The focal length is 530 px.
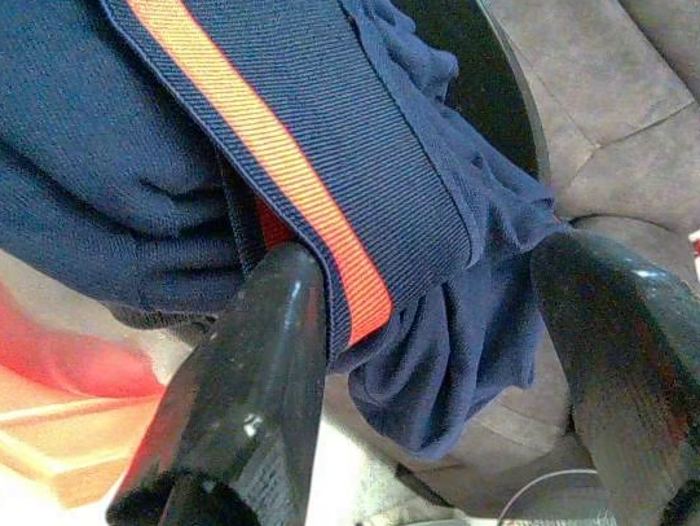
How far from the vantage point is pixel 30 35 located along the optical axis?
92mm

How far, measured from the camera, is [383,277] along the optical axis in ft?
0.362

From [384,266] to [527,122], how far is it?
274 millimetres

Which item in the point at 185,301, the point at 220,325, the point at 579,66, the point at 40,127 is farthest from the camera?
the point at 579,66

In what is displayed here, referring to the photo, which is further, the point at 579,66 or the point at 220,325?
the point at 579,66

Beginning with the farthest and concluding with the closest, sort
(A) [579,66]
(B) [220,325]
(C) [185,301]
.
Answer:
(A) [579,66], (C) [185,301], (B) [220,325]

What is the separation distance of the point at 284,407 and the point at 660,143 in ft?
3.396

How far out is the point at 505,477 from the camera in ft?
2.673

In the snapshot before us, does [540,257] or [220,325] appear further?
[540,257]

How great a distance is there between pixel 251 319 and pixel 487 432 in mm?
717

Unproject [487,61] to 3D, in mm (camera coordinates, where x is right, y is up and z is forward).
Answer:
(92, 135, 350)

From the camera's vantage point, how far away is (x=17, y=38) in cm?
9.1

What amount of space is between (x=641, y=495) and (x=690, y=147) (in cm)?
104.1

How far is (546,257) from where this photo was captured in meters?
0.101

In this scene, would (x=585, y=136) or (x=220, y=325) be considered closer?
(x=220, y=325)

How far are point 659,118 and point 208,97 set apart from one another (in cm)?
99.8

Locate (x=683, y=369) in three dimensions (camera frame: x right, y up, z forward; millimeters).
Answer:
(39, -13, 60)

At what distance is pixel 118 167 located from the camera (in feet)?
0.314

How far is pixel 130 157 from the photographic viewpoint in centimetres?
9.6

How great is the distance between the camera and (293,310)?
7.2cm

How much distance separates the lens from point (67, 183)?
0.310 feet

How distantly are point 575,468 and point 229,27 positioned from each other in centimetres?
80.3

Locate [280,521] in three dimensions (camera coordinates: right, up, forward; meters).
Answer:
(-0.009, -0.032, 0.064)
